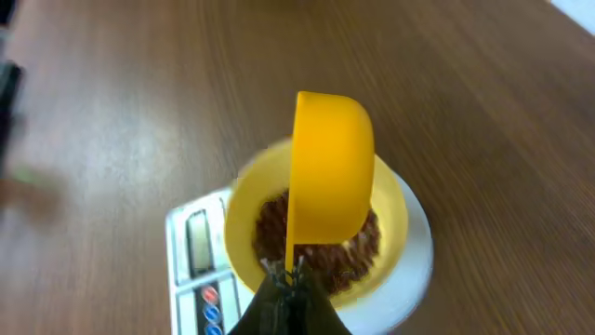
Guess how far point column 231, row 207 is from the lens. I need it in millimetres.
210 mm

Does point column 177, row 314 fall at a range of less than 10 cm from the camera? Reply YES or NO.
NO

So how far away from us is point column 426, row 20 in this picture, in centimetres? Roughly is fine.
38 cm

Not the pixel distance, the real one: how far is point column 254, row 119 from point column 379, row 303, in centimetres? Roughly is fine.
24 cm

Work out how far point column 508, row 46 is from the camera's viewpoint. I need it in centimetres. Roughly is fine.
34 cm

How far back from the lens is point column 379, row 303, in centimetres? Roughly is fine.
20 cm

